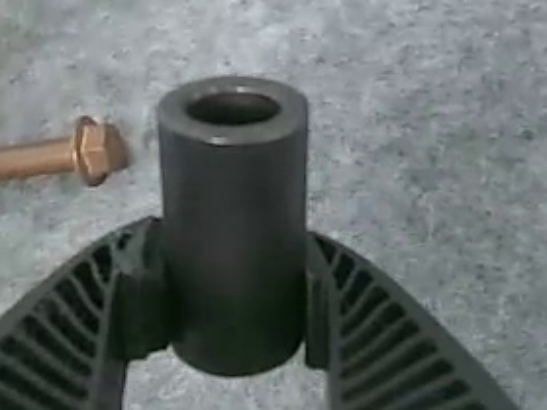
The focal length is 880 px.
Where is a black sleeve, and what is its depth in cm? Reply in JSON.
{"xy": [232, 226], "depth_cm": 11.2}
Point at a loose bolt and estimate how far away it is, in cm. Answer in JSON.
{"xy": [4, 161], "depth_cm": 26.0}
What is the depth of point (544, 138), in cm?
24.5
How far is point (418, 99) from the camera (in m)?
0.26
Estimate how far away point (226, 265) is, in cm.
11.5
